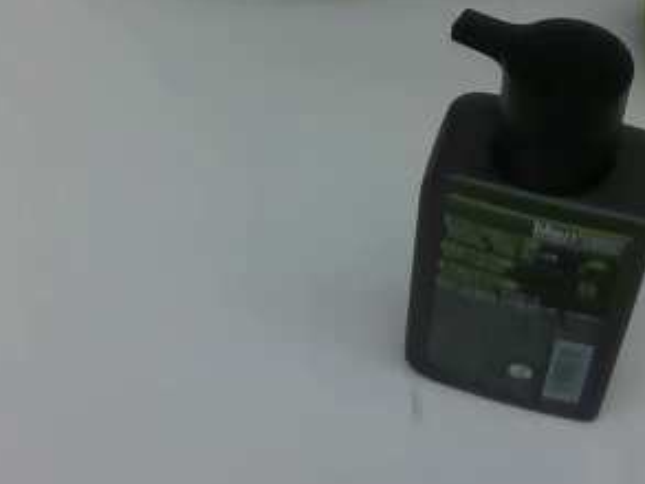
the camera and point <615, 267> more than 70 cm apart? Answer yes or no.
no
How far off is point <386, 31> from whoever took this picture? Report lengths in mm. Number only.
522
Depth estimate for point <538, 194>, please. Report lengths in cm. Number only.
34.8
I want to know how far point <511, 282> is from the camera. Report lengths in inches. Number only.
14.7
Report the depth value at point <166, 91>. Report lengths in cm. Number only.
50.0
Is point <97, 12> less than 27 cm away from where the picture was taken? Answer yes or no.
no
